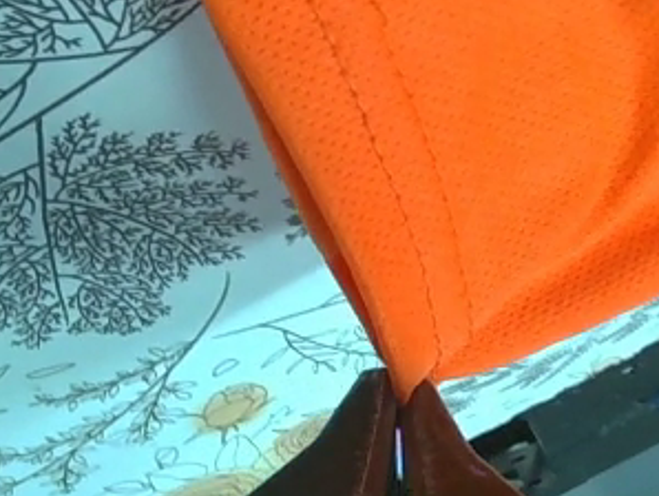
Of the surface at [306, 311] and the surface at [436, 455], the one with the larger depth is the surface at [306, 311].
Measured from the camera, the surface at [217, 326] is 18.7cm away.
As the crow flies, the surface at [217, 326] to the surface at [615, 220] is 8.5cm.
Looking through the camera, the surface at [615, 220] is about 16.6cm away.
